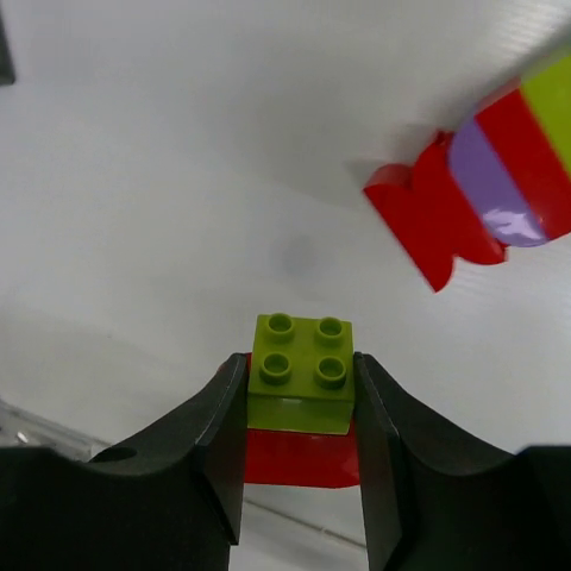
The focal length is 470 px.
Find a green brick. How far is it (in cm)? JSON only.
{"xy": [300, 375], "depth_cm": 14.1}
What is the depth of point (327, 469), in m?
0.156
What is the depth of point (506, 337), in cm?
26.6
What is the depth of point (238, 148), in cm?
25.6
